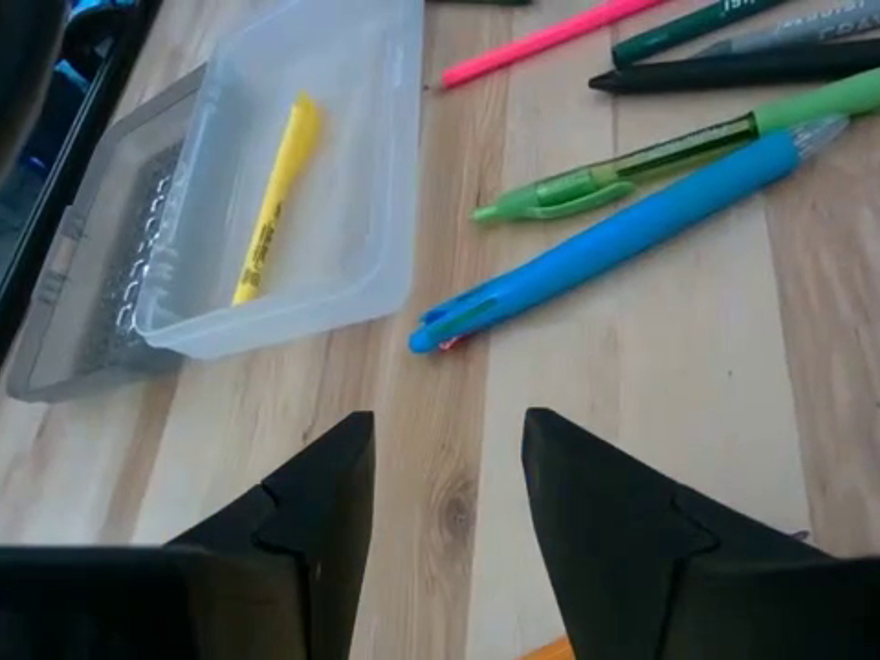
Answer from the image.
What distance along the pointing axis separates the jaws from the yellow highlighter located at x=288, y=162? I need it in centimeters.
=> 22.6
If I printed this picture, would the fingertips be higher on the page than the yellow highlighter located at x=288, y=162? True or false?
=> false
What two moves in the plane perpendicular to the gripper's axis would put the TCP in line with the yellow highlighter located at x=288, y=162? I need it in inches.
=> left by 2.7; up by 1.4
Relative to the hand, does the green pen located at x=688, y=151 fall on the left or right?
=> right
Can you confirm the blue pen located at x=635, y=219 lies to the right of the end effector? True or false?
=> true
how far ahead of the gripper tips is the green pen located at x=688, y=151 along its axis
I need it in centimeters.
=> 10.4
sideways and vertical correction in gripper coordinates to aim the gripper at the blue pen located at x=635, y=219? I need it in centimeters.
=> right by 6.4; up by 2.7
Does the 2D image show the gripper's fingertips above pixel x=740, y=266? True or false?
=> false
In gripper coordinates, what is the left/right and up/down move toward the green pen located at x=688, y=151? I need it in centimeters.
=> right by 8.3; up by 4.7
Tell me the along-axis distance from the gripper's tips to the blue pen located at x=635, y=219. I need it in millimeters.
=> 92
